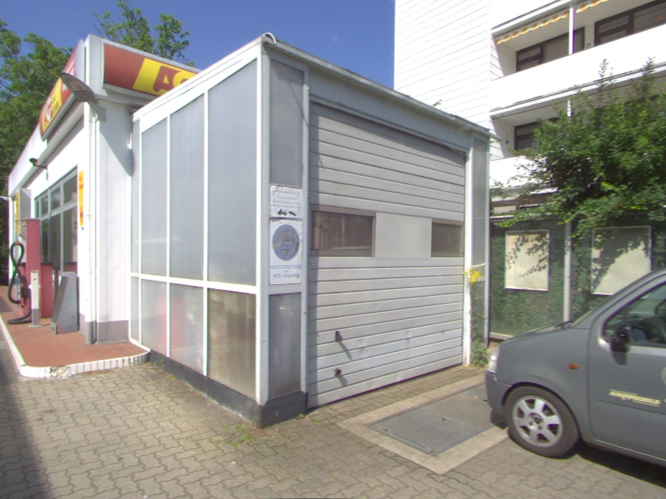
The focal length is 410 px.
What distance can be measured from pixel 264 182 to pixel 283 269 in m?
0.79

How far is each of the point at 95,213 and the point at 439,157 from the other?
5150mm

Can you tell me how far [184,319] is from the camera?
494cm

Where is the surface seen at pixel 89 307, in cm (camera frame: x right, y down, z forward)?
(-366, 84, 592)

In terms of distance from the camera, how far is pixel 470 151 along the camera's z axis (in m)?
6.12

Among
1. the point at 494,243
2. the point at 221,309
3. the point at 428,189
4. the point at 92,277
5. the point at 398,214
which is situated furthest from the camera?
the point at 494,243

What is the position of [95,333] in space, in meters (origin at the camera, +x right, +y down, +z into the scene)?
(-3.60, 1.22, 5.98)

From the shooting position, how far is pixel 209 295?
14.2ft

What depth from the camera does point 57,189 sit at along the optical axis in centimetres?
886

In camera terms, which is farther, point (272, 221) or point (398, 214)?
point (398, 214)

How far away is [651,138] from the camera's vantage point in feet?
17.0

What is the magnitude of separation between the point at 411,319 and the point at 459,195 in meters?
1.95

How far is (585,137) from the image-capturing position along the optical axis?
213 inches

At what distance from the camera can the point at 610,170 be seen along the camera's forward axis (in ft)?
17.8

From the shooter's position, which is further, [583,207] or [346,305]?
[583,207]

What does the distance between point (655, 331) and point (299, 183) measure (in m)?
3.09

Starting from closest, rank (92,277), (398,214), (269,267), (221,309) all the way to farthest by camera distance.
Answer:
(269,267), (221,309), (398,214), (92,277)

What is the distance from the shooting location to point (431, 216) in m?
5.52

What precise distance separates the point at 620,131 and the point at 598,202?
882 mm

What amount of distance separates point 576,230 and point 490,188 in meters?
1.29

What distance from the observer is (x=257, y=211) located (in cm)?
366

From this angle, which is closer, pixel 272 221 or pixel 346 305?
pixel 272 221

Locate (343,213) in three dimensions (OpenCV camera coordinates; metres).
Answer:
(0.10, -0.37, 4.38)
